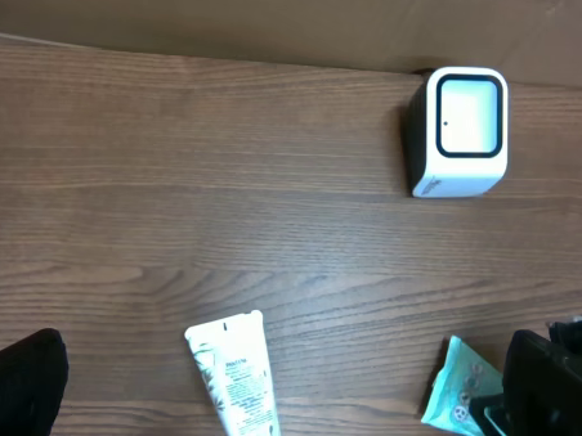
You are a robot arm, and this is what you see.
How far must I push the gripper forward so the fingertips line up with the teal packet?
23.0 centimetres

Quick one: in the hand's frame, is the teal packet up or down from the tool line, and how far?
27.0 centimetres down

From the fingertips, how far forward (along the gripper axis) is the tube?
21.9 centimetres

What lateral offset separates the tube from the gripper's fingertips?
4.6 centimetres to the left

The gripper must shift which way to line up with the teal packet, left or right?
Right

